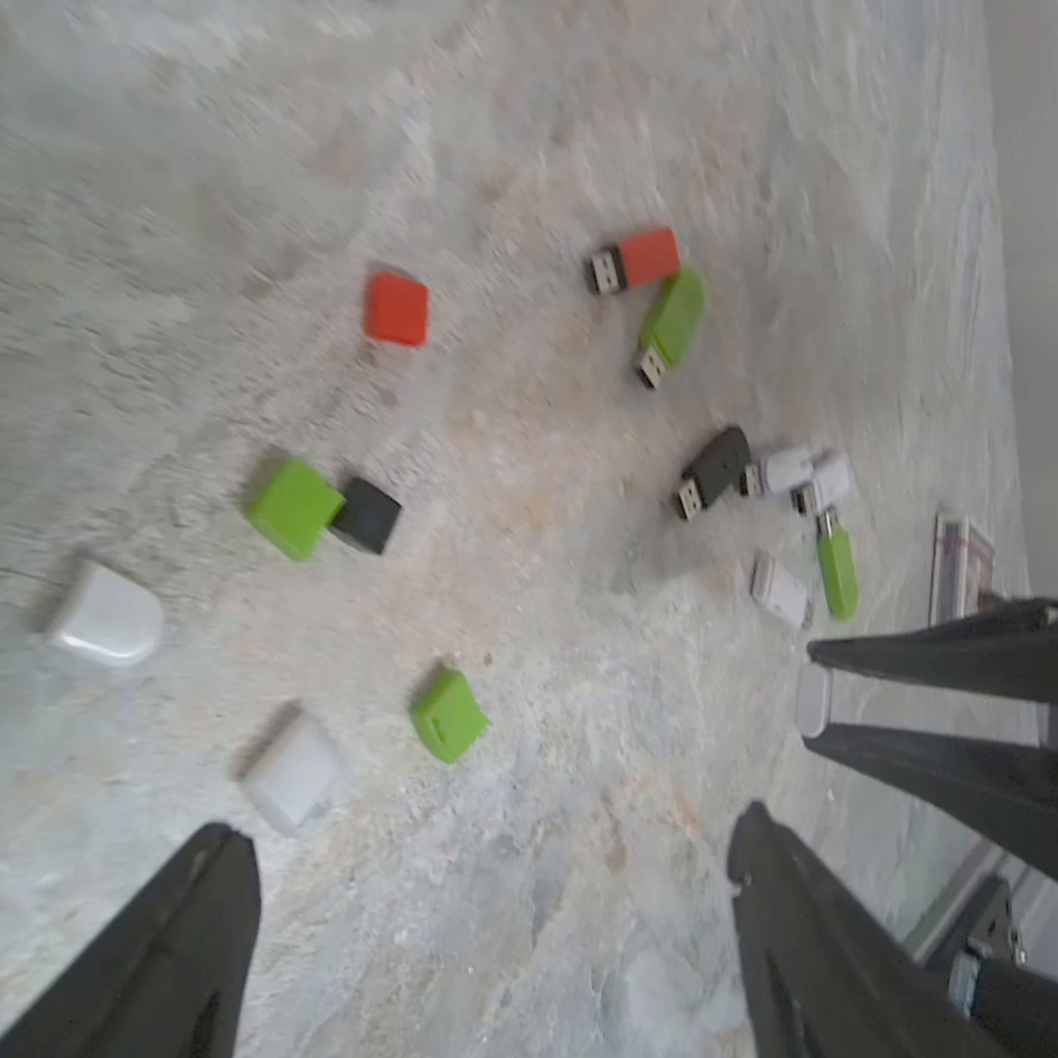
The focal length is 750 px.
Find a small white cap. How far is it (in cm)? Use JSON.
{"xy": [108, 626], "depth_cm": 15.2}
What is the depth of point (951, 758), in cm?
21.5
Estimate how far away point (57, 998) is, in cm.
6.5
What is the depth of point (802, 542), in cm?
36.7
